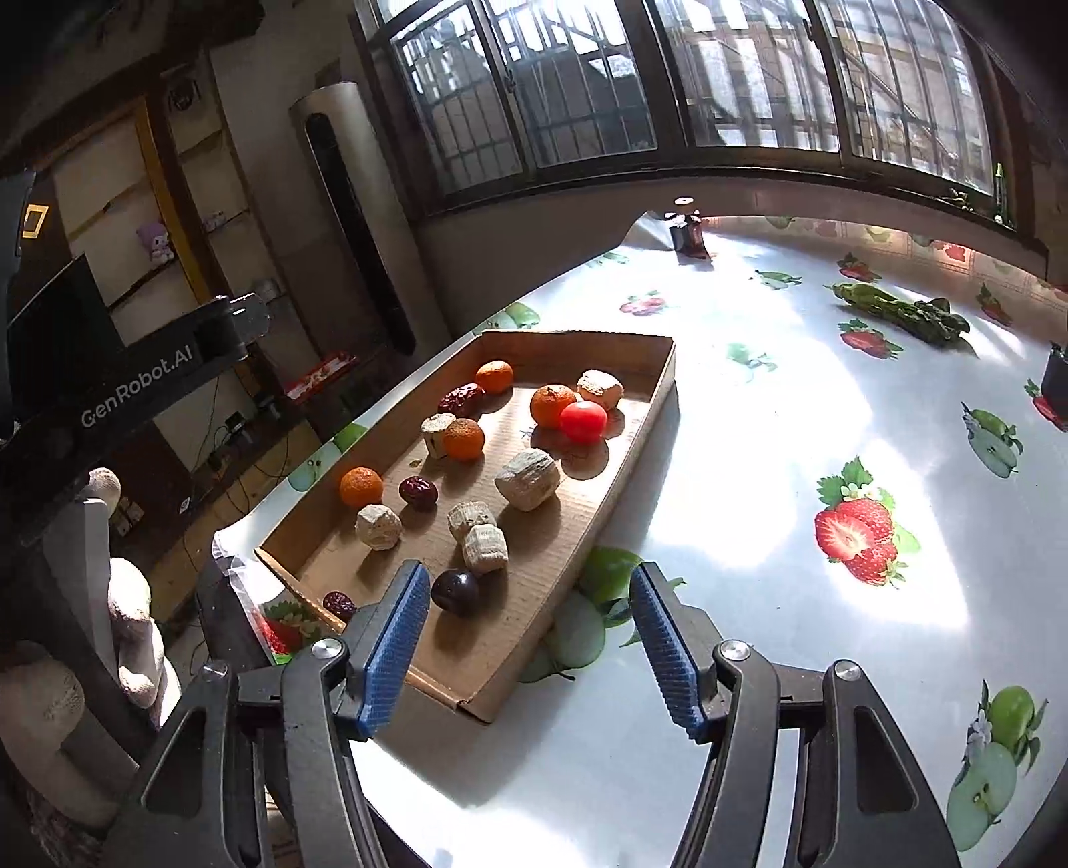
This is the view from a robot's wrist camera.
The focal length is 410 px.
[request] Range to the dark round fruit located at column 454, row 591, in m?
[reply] 0.199
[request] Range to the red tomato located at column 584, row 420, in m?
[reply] 0.273
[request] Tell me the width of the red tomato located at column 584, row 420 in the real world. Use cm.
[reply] 3.2
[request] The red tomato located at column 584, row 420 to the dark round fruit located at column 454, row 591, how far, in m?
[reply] 0.141
